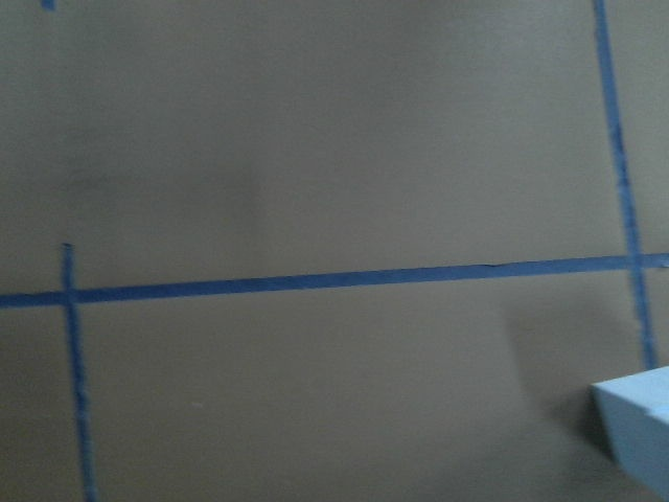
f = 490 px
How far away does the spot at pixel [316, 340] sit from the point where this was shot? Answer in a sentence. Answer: Looking through the camera, the spot at pixel [316, 340] is about 13.2 in away.
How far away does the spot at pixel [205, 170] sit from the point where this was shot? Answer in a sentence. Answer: Looking through the camera, the spot at pixel [205, 170] is about 13.4 in away.
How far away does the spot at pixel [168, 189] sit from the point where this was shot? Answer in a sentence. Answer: Looking through the camera, the spot at pixel [168, 189] is about 13.4 in away.
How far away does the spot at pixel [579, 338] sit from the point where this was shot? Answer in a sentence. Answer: Looking through the camera, the spot at pixel [579, 338] is about 13.3 in away.
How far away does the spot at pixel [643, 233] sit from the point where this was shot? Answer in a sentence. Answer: Looking through the camera, the spot at pixel [643, 233] is about 13.4 in away.
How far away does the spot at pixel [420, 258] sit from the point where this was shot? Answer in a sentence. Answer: Looking through the camera, the spot at pixel [420, 258] is about 13.4 in away.
